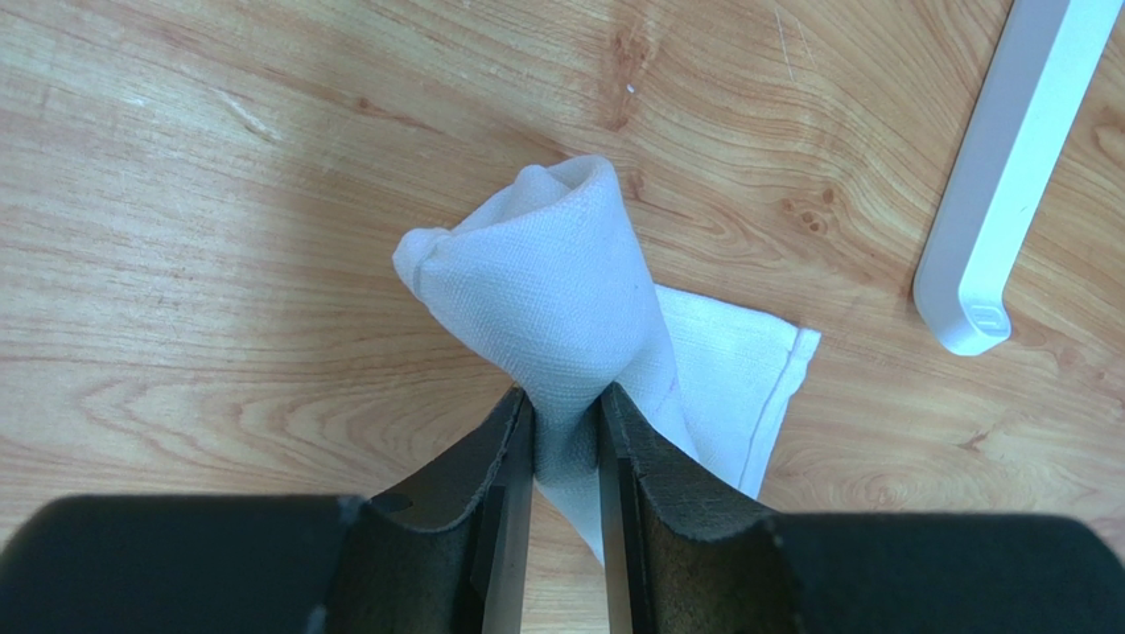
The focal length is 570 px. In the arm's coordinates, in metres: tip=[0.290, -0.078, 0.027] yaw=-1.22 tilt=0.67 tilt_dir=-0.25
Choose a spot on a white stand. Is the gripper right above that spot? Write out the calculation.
White stand: at (1056, 29)
Going straight down, the gripper lands at: (567, 392)
Error right in the picture ≈ 0.181 m
Error up in the picture ≈ 0.099 m
Picture right, in the arm's axes = (cos(yaw), sin(yaw)) = (cos(-1.22), sin(-1.22)) = (0.344, -0.939)
Picture up, in the arm's axes = (-sin(yaw), cos(yaw)) = (0.939, 0.344)
Move = error right * picture right + error up * picture up = 0.181 * (0.344, -0.939) + 0.099 * (0.939, 0.344) = (0.155, -0.136) m
Target = tip + move = (0.290, -0.078) + (0.155, -0.136) = (0.445, -0.214) m
Distance to move = sqrt(0.155^2 + (-0.136)^2) = 0.206 m
Lined up (within 0.02 m)? 0.206 >= 0.02, so no
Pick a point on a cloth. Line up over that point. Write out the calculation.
Cloth: at (528, 278)
Going straight down, the gripper lands at: (567, 392)
Error right in the picture ≈ -0.016 m
Error up in the picture ≈ 0.036 m
Picture right, in the arm's axes = (cos(yaw), sin(yaw)) = (cos(-1.22), sin(-1.22)) = (0.344, -0.939)
Picture up, in the arm's axes = (-sin(yaw), cos(yaw)) = (0.939, 0.344)
Move = error right * picture right + error up * picture up = -0.016 * (0.344, -0.939) + 0.036 * (0.939, 0.344) = (0.028, 0.027) m
Target = tip + move = (0.290, -0.078) + (0.028, 0.027) = (0.318, -0.051) m
Distance to move = sqrt(0.028^2 + 0.027^2) = 0.039 m
Lined up before the move (within 0.02 m)? 0.039 >= 0.02, so no
